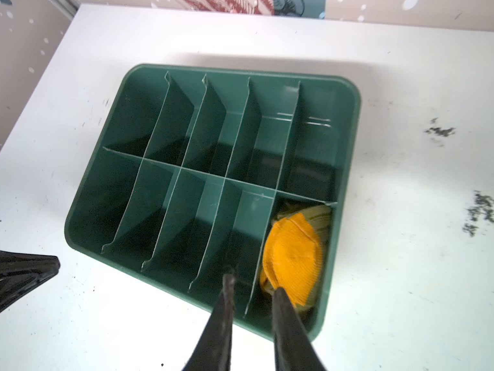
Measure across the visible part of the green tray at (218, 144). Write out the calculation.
Real size ≈ 24.0 cm
Edges: (189, 301), (229, 70)
Apparent size = √((229 - 189)² + (301 - 70)²) = 234 px
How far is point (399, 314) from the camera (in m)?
0.228
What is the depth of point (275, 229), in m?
0.211
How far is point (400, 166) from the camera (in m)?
0.264
